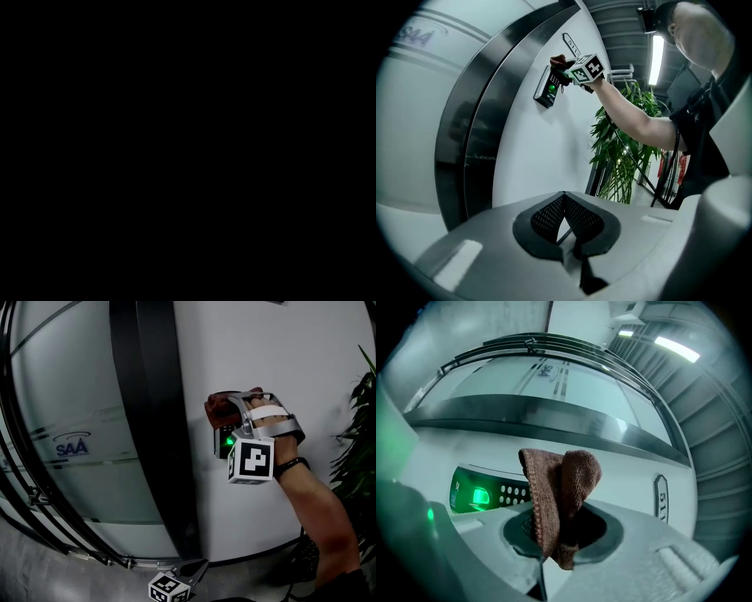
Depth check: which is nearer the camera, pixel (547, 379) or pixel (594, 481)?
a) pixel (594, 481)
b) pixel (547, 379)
a)
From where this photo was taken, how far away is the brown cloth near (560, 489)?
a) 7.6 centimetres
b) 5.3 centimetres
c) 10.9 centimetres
a)
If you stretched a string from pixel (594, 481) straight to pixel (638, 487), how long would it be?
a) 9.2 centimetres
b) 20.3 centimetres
b)
